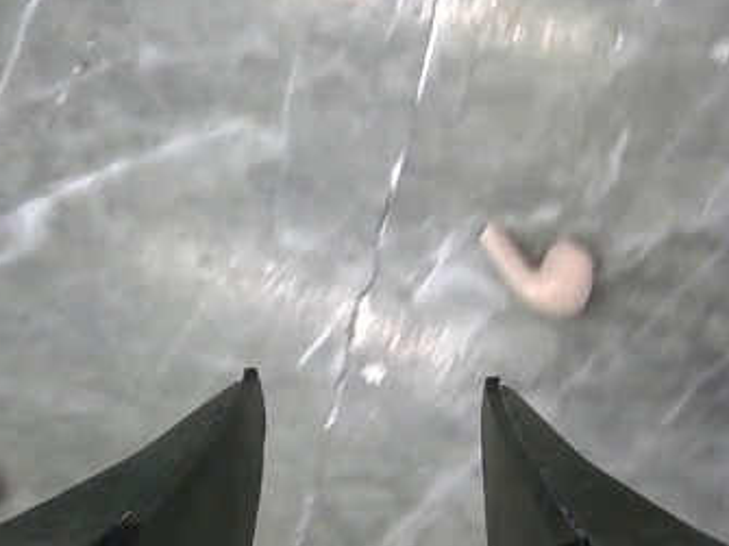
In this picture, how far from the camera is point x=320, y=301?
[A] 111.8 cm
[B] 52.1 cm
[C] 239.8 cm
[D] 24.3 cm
[D]
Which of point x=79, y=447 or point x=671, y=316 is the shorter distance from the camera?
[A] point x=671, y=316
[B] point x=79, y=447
[A]
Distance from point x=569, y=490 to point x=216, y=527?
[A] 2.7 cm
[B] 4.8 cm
[B]
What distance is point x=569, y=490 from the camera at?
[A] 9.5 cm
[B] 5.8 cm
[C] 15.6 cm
[A]
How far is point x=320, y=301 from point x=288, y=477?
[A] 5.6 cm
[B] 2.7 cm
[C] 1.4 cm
[A]
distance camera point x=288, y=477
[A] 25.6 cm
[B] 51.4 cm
[A]
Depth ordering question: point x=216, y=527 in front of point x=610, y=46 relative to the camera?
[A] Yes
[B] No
[A]
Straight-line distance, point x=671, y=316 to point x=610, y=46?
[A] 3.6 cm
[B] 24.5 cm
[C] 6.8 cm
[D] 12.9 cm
[C]
